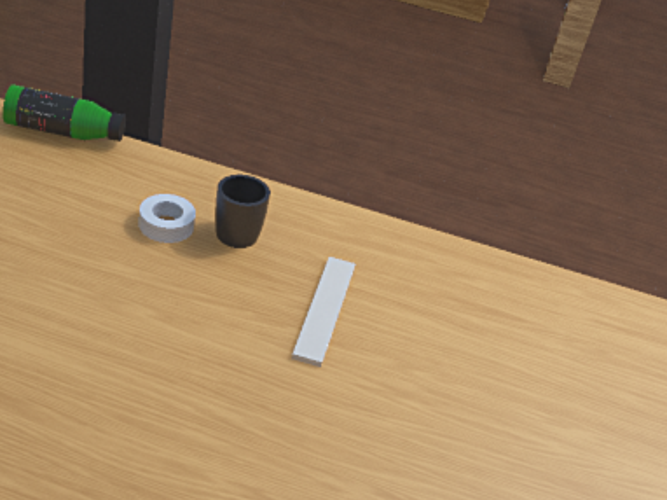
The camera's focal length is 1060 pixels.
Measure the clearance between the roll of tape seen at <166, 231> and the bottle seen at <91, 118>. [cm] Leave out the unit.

11

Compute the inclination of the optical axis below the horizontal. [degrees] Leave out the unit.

38

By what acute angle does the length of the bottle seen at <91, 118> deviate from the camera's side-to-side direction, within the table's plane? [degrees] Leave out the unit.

7

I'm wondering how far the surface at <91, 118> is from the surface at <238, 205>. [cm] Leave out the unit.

23

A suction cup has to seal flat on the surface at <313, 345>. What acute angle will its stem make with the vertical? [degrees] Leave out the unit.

0

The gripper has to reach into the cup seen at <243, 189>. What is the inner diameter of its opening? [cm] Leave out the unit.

4

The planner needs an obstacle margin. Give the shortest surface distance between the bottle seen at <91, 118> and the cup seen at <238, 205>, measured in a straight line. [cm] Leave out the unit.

16

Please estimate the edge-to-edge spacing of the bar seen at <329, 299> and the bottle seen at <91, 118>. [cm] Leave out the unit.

28

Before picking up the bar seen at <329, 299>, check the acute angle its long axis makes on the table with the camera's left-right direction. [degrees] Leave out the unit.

77

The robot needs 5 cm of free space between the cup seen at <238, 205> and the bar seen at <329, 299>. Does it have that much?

yes

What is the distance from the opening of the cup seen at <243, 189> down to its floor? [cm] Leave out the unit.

5

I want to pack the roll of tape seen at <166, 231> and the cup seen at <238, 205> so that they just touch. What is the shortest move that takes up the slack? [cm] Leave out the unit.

2

